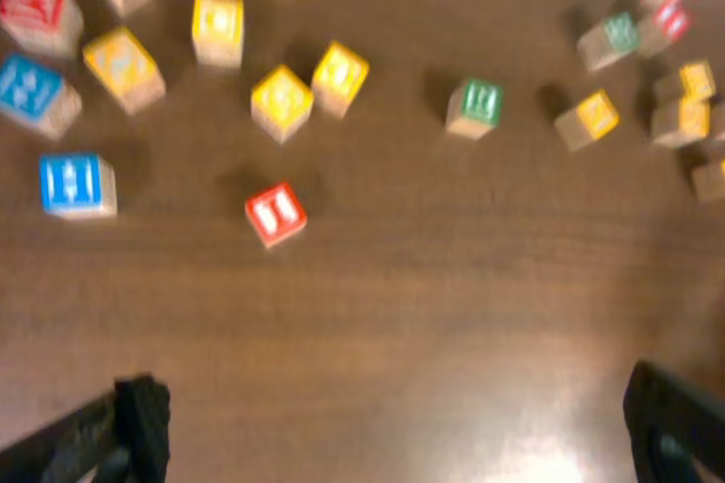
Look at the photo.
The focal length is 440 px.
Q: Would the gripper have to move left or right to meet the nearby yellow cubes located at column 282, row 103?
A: left
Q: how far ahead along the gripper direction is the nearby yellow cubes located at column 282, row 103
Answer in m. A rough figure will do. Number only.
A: 0.23
